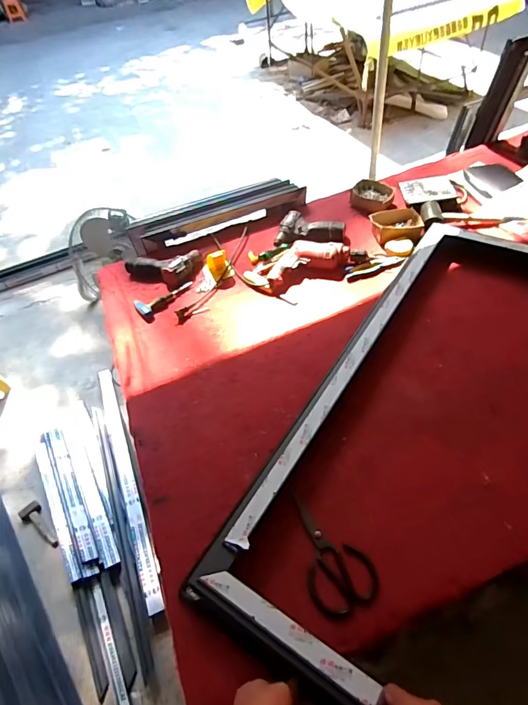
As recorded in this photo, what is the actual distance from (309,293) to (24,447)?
1568 millimetres

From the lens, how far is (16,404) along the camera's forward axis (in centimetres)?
214.7

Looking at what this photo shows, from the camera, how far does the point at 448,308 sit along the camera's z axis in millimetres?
1109

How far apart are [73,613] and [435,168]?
7.179 ft

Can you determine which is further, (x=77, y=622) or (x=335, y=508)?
(x=77, y=622)

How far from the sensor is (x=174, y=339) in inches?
45.41

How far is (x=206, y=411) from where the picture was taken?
972 millimetres

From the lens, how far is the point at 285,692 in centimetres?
57.1

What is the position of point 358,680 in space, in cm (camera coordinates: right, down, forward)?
(13.3, 46.1, 58.2)

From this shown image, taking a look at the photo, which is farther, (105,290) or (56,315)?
(56,315)

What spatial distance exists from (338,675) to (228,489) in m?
0.364

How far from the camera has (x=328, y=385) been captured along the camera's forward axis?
36.11 inches

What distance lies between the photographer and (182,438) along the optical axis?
3.072ft

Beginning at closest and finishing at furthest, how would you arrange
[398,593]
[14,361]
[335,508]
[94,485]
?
1. [398,593]
2. [335,508]
3. [94,485]
4. [14,361]

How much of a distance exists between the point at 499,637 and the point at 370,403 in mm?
1036

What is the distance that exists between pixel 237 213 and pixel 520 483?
1.135m

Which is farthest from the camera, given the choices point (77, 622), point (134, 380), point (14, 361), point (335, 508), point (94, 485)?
point (14, 361)

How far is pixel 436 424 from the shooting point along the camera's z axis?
2.921 ft

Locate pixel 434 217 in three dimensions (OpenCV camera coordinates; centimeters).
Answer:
(53.5, -42.3, 132.1)

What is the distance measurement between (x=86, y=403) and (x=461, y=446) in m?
1.773

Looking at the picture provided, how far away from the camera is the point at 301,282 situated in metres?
1.238

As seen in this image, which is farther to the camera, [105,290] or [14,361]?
[14,361]

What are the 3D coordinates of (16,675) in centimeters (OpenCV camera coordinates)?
(-78.8, 102.7, 131.5)
